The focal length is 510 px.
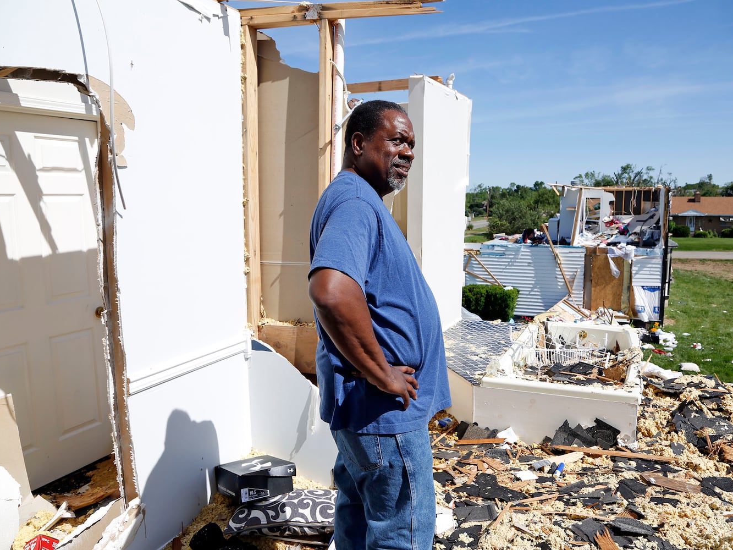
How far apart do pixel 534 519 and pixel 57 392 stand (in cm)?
350

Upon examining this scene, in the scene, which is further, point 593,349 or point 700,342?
point 700,342

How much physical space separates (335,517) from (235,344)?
6.04 ft

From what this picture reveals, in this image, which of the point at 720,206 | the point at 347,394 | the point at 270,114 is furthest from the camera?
the point at 720,206

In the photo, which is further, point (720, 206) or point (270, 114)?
point (720, 206)

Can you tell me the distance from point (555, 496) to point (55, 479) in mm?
3652

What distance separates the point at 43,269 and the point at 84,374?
34.8 inches

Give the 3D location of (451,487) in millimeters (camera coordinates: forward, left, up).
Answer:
(3895, -653, -1632)

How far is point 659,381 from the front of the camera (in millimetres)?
5653

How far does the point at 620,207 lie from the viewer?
17.8m

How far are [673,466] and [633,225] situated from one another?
1230 centimetres

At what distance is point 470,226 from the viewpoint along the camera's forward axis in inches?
2212

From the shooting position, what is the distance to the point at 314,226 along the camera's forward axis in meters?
1.98

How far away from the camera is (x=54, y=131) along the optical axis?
3.60 m

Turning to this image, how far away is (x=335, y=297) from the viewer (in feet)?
5.26

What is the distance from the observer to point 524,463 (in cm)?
425

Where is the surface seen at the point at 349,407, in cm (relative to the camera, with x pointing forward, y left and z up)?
(180, 6, -47)

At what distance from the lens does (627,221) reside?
15763 millimetres

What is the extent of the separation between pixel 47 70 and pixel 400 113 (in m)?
1.71

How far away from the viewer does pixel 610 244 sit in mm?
13124

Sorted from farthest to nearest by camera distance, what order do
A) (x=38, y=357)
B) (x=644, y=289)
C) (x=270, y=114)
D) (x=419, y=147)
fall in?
(x=644, y=289) → (x=419, y=147) → (x=270, y=114) → (x=38, y=357)

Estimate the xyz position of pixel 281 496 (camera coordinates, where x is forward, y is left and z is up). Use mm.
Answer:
(3273, 546, -1424)

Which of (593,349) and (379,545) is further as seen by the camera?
(593,349)
